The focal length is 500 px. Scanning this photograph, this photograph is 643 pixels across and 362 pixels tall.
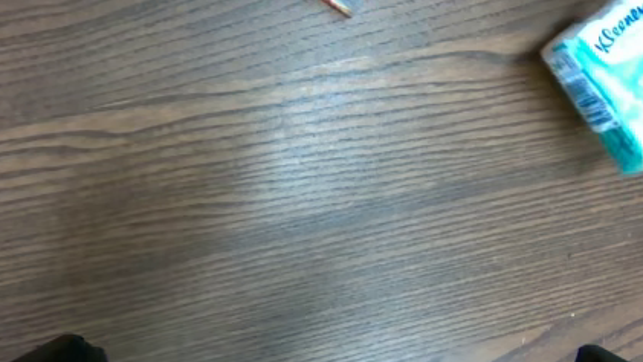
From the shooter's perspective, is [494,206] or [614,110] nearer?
[614,110]

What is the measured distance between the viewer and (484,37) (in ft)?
0.86

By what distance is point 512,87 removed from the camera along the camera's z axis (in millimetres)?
264

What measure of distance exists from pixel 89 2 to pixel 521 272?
0.26 m

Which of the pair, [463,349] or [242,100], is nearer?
[242,100]

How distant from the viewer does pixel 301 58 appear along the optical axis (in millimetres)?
248

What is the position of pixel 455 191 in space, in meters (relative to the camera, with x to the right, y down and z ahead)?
(0.071, 0.006, 0.262)

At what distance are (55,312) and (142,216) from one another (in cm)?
6.2

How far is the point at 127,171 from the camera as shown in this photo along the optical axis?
0.24m

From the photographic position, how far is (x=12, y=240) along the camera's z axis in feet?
0.77

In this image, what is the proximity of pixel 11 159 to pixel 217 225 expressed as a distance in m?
0.10

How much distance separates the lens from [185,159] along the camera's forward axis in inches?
9.56

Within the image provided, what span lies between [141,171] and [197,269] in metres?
0.06

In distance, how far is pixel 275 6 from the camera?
246 millimetres

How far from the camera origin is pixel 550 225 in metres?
0.27

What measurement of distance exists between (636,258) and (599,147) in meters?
0.07

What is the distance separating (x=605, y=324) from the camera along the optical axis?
0.917 ft

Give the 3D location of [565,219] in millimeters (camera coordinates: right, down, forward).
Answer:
(136, 21, 273)

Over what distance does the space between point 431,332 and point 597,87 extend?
150 millimetres

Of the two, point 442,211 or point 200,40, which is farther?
point 442,211

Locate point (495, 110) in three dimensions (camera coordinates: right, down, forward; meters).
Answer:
(0.093, -0.038, 0.264)
